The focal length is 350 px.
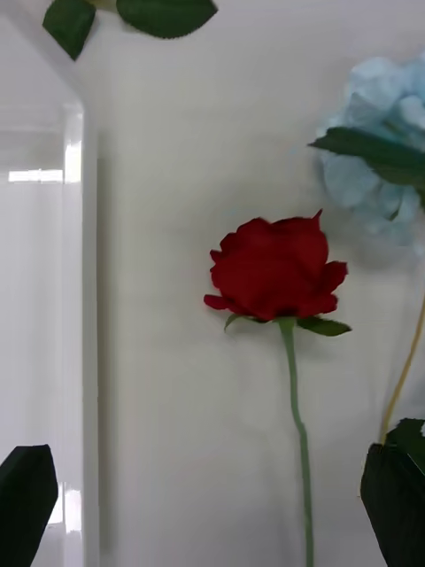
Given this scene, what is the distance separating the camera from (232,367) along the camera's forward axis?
10.05 inches

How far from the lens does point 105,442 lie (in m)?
0.243

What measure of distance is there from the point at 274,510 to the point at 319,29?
375 millimetres

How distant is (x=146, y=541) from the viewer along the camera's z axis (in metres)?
0.243

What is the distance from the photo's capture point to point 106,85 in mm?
255

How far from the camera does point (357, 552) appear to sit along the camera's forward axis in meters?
0.260

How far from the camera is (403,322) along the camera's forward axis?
0.271 metres

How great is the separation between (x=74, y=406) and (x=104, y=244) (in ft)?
0.361

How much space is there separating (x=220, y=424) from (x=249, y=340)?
6.5 centimetres

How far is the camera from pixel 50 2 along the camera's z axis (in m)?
0.249

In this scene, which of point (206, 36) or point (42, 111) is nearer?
point (42, 111)

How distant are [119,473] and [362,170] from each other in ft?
0.906

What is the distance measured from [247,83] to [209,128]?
0.048 meters

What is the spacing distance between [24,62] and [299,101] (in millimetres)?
207

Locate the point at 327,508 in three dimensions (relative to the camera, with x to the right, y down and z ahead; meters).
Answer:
(0.088, 0.169, 0.259)

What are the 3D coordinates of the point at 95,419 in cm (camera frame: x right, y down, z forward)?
(-7.8, 9.2, 23.2)

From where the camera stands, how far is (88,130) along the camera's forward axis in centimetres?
21.3

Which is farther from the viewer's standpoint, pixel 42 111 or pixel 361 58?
pixel 361 58

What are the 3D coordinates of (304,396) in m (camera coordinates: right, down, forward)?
(0.070, 0.085, 0.260)

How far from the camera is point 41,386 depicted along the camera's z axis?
0.783ft
